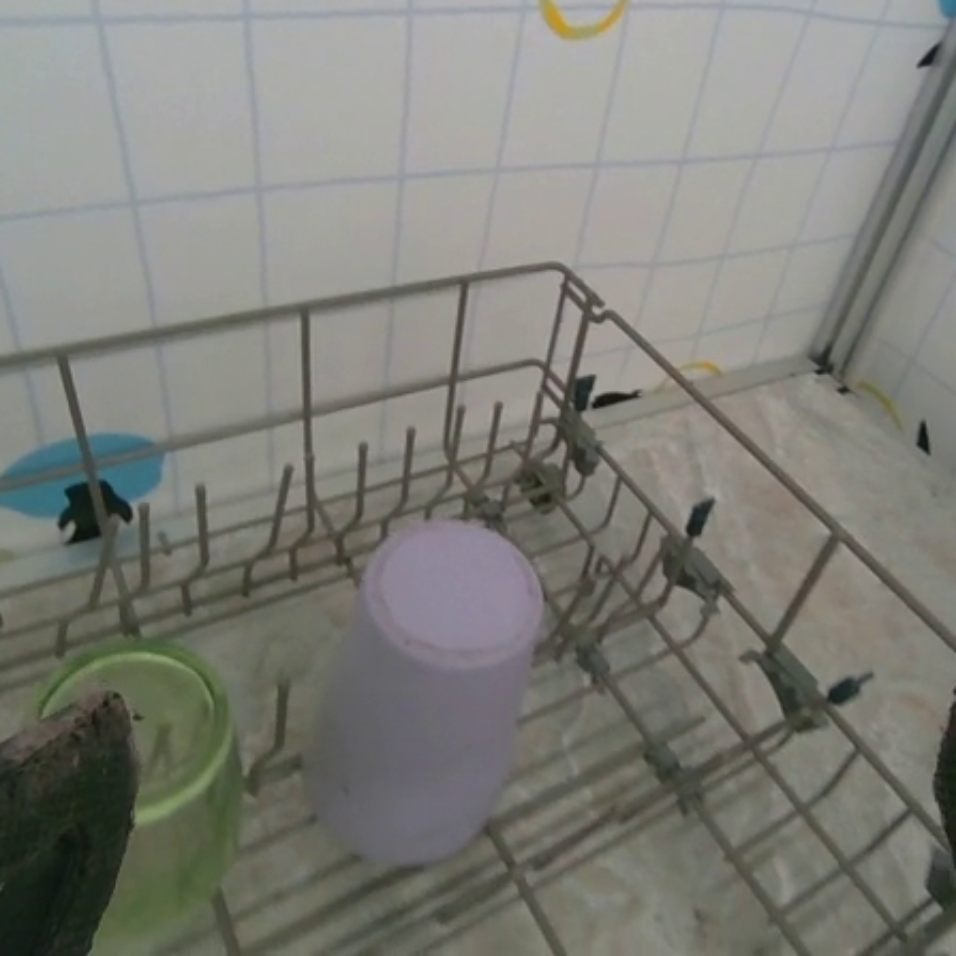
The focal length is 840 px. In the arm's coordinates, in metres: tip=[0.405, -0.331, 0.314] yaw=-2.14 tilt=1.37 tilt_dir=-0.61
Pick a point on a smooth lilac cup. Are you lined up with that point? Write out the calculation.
Smooth lilac cup: pixel (409, 758)
Spot straight below the gripper: below the picture
Error right in the picture ≈ -0.015 m
Error up in the picture ≈ 0.105 m
Picture right, in the arm's axes = (cos(yaw), sin(yaw)) = (cos(-2.14), sin(-2.14)) = (-0.539, -0.842)
Picture up, in the arm's axes = (-sin(yaw), cos(yaw)) = (0.842, -0.539)
Move = error right × picture right + error up × picture up = -0.015 × (-0.539, -0.842) + 0.105 × (0.842, -0.539) = (0.096, -0.044) m
New position = tip + move = (0.405, -0.331) + (0.096, -0.044) = (0.501, -0.375) m
Length of the move = √(0.096² + (-0.044)²) = 0.106 m
Lined up (within 0.02 m)? 0.106 ≥ 0.02, so no
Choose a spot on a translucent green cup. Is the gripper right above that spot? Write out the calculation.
Translucent green cup: pixel (180, 850)
Spot straight below the gripper: below the picture
Error right in the picture ≈ -0.085 m
Error up in the picture ≈ 0.075 m
Picture right, in the arm's axes = (cos(yaw), sin(yaw)) = (cos(-2.14), sin(-2.14)) = (-0.539, -0.842)
Picture up, in the arm's axes = (-sin(yaw), cos(yaw)) = (0.842, -0.539)
Move = error right × picture right + error up × picture up = -0.085 × (-0.539, -0.842) + 0.075 × (0.842, -0.539) = (0.109, 0.031) m
New position = tip + move = (0.405, -0.331) + (0.109, 0.031) = (0.514, -0.300) m
Length of the move = √(0.109² + 0.031²) = 0.113 m
Lined up (within 0.02 m)? 0.113 ≥ 0.02, so no
